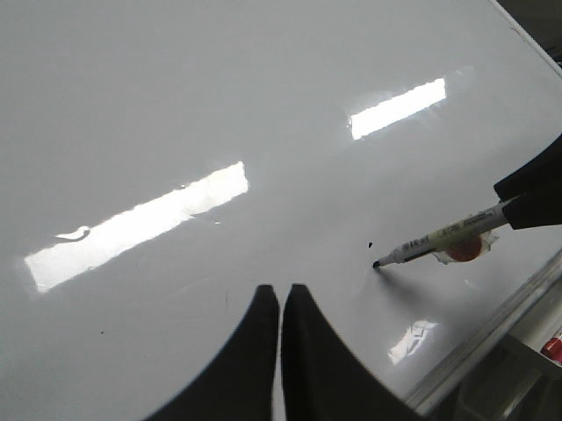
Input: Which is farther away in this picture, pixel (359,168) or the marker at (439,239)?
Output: pixel (359,168)
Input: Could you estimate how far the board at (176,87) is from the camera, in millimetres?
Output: 384
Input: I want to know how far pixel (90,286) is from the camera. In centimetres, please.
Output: 27.7
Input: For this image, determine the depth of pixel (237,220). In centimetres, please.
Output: 34.0
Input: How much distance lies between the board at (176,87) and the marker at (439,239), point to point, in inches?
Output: 10.0
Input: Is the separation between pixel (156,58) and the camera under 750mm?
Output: yes
